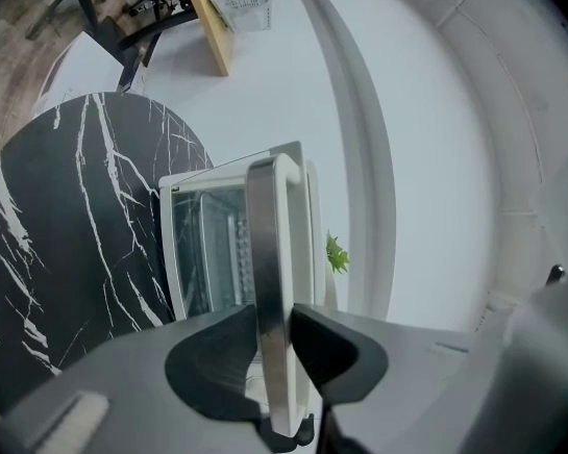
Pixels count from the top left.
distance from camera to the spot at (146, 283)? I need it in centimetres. 18.3 cm
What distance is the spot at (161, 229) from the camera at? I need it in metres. 0.232 m
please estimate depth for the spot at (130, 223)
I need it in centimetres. 16.6 cm
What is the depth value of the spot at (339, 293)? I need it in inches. 32.1 in
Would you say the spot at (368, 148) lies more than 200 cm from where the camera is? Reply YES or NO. NO
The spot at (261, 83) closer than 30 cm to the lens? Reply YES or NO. NO
